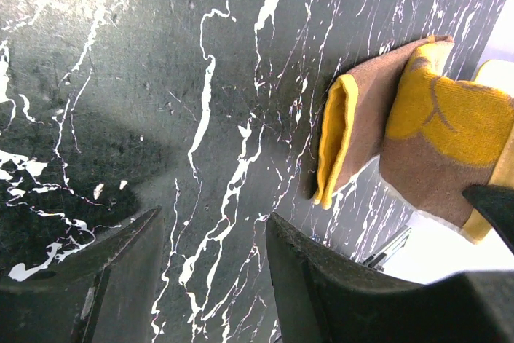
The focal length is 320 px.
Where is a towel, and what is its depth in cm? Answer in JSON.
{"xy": [457, 143], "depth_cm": 25.3}
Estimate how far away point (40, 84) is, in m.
0.104
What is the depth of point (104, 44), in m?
0.114
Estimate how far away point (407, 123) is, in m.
0.298
